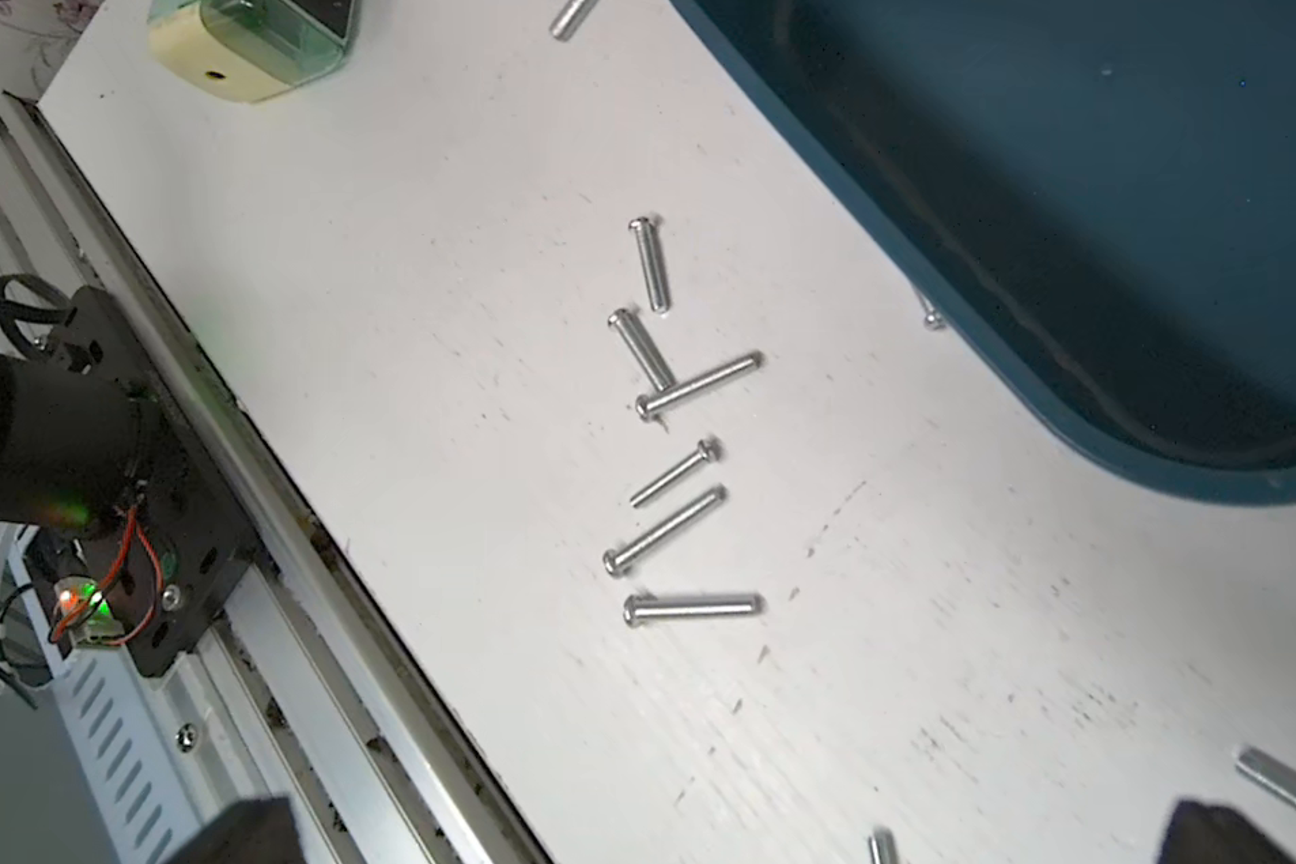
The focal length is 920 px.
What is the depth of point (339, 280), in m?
0.394
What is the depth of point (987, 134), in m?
0.278
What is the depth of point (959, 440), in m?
0.260
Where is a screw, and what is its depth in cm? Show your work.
Location: (642, 544)
Edges: (605, 569), (727, 495)
Size in the image = √((727 − 605)² + (569 − 495)²) = 143 px
Actual size ≈ 4.5 cm
Distance from the camera = focal length × actual size ÷ size in the image = 920 × 4.5 ÷ 143 = 29.0 cm
